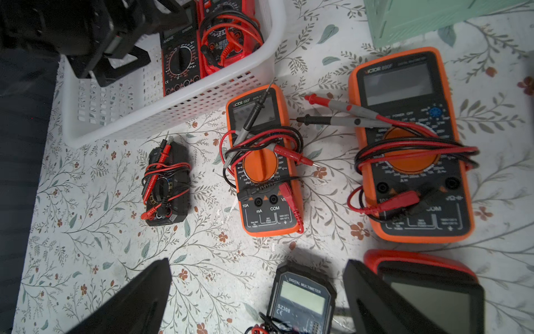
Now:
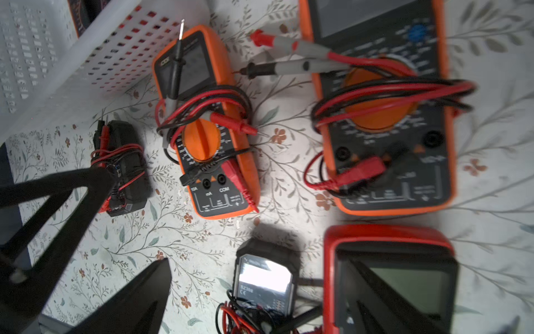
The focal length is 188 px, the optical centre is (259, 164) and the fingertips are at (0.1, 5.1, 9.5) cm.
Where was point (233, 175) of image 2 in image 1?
[289, 195]
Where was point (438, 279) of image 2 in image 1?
[467, 302]
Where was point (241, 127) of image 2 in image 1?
[301, 158]
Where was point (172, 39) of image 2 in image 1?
[247, 90]
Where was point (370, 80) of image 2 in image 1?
[405, 136]
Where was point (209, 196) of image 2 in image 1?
[259, 213]
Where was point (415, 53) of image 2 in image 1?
[435, 124]
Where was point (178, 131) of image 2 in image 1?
[242, 156]
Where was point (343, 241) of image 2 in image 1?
[385, 261]
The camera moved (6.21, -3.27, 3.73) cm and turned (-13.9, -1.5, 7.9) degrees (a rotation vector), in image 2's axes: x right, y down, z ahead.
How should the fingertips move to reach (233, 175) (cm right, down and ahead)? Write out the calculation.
Match in image 1: (289, 195)
Lens distortion: small
Without the rotation = (289, 195) rotated by (13.9, 1.5, -7.9) degrees = (295, 145)
Shift in x = 295 - 233 = 62 px
Pixels from centre = 295 - 259 = 36 px
Depth = (focal length * move right - pixels from centre * move ahead) / shift = (188 * 6.21 - 36 * 3.73) / 62 = (1167.48 - 134.28) / 62 = 1033.2 / 62 = 16.7 cm
Right of the camera = (x - centre x) * depth / focal length = (233 - 259) * 16.7 / 188 = -2.3 cm
Down from the camera = (y - centre y) * depth / focal length = (175 - 164) * 16.7 / 188 = 1.0 cm
Offset = (right, down, depth) - fingertips = (-2.3, 1.0, 16.7) - (0.1, 5.1, 9.5) = (-2.4, -4.1, 7.2) cm
Is that point where the fingertips would close? no
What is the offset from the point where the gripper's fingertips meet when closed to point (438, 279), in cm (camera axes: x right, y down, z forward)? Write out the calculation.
Match in image 1: (467, 302)
Lens distortion: small
Without the rotation = (467, 302) rotated by (13.9, 1.5, -7.9) degrees = (466, 218)
Shift in y = 218 - 279 = -61 px
Pixels from centre = 218 - 164 = 54 px
Depth = (focal length * move down - pixels from centre * move ahead) / shift = (188 * (-3.27) - 54 * 3.73) / (-61) = (-614.76 - 201.42) / (-61) = -816.18 / (-61) = 13.4 cm
Right of the camera ≈ 12.9 cm
Down from the camera ≈ 7.7 cm
Offset = (right, down, depth) - fingertips = (12.9, 7.7, 13.4) - (0.1, 5.1, 9.5) = (12.8, 2.6, 3.9) cm
Is that point where the fingertips would close? no
